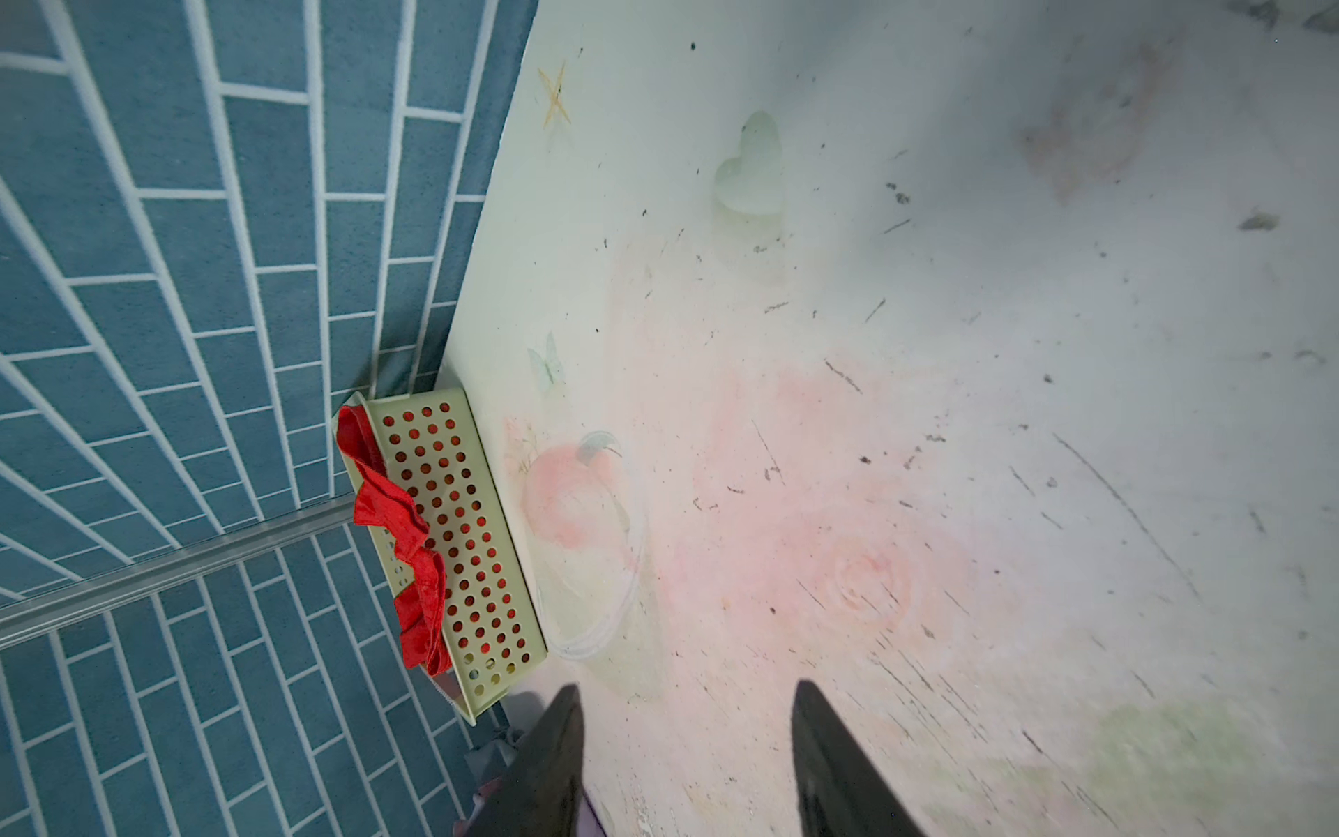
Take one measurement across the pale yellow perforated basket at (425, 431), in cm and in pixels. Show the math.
Actual size ~ 26.8 cm
Edges: (407, 396), (499, 698)
Size in the image = sqrt((499 - 407)**2 + (698 - 396)**2) = 316 px
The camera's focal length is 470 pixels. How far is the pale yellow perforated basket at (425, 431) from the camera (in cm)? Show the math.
Depth = focal length * actual size / size in the image = 470 * 26.8 / 316 = 39.9 cm
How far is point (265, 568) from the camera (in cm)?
64.8
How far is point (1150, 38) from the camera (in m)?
0.104
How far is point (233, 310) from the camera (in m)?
0.334
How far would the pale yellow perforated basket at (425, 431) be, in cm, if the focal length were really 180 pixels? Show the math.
Depth = focal length * actual size / size in the image = 180 * 26.8 / 316 = 15.3 cm
